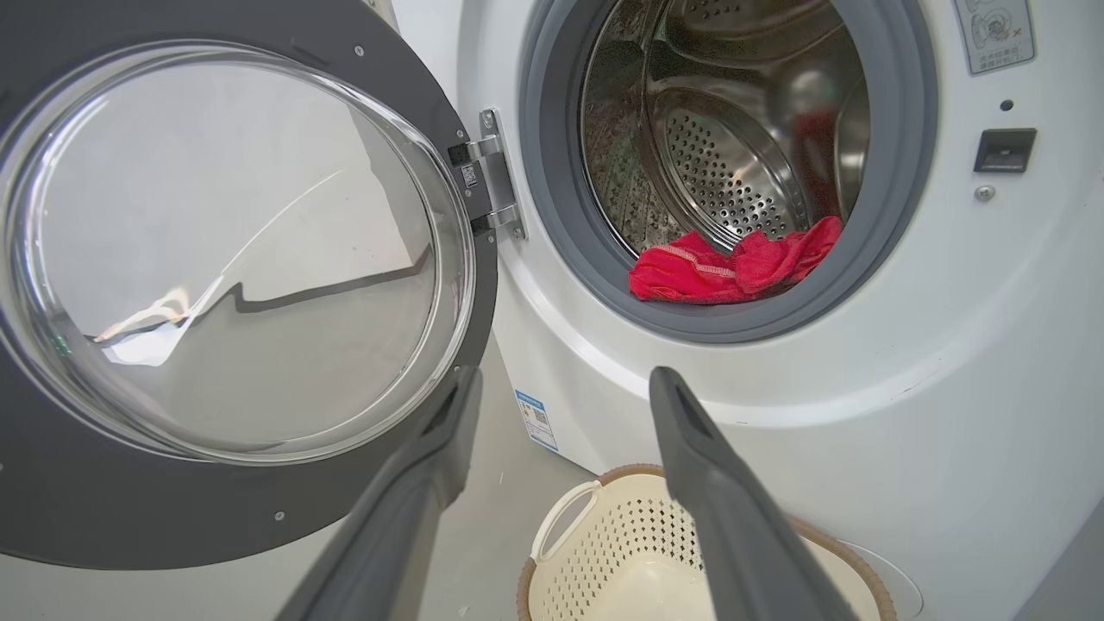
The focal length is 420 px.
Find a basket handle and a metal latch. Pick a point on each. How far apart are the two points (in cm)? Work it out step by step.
Basket handle: pixel (592, 486), depth: about 44.9 cm
Metal latch: pixel (485, 149), depth: about 44.5 cm
Gap across the image: about 37.5 cm
Depth gap = 44.9 - 44.5 = 0.4 cm
Straight-line distance = sqrt(gap across the image^2 + depth gap^2) = sqrt(37.5^2 + 0.4^2) = 37.5 cm
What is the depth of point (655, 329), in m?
0.427
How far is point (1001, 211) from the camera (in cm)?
21.4
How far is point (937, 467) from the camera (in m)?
0.284
